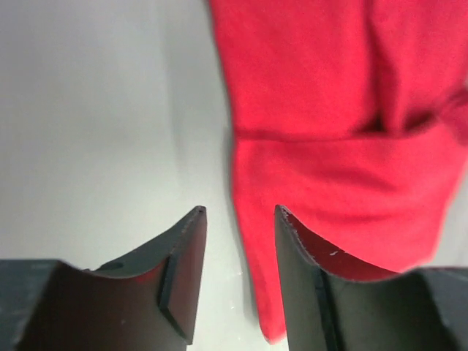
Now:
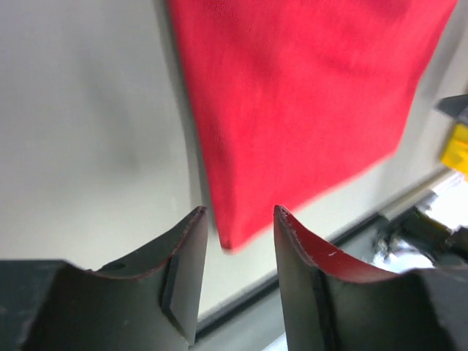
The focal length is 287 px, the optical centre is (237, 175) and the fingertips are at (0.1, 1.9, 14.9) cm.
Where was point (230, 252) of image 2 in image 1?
[270, 341]
